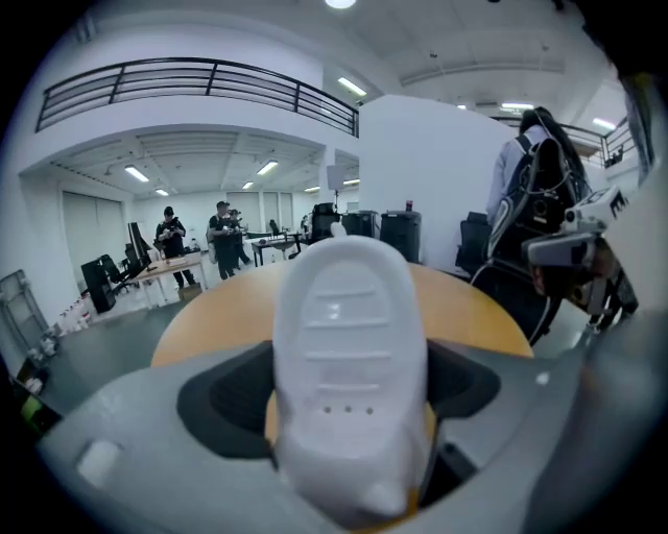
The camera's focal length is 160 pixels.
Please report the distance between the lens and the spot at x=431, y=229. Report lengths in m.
2.28 m.
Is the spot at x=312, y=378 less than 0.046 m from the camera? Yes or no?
No.
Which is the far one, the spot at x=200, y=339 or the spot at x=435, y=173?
The spot at x=435, y=173.
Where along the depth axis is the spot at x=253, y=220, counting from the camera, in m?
4.95 m.
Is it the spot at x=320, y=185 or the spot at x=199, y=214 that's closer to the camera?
The spot at x=320, y=185.
